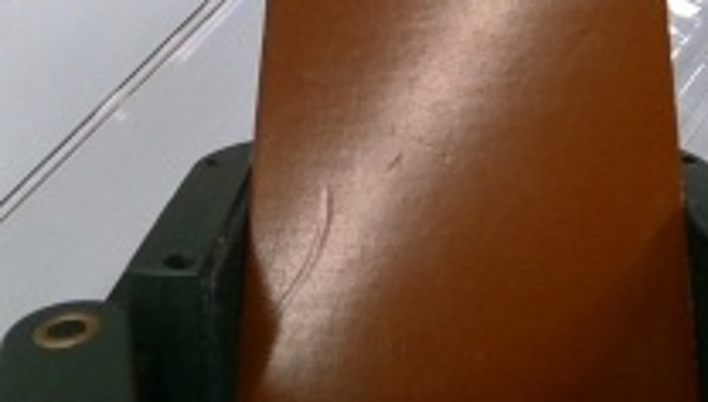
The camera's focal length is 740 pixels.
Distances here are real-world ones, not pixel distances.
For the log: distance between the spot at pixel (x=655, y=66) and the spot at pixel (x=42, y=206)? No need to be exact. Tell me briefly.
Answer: Roughly 224 millimetres.
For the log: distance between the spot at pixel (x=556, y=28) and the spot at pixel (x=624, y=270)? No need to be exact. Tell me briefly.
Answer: Roughly 29 millimetres.
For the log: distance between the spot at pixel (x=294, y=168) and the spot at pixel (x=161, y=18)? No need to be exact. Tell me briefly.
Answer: Roughly 216 millimetres.
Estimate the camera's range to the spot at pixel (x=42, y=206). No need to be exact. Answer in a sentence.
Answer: I'd estimate 256 millimetres.
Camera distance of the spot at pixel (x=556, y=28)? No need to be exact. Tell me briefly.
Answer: About 86 millimetres.
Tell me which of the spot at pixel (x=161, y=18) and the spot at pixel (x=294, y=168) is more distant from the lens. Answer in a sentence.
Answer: That would be the spot at pixel (x=161, y=18).
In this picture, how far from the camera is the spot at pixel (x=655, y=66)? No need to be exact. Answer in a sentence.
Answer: It's 84 millimetres away.
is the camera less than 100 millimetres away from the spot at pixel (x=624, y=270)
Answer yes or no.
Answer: yes
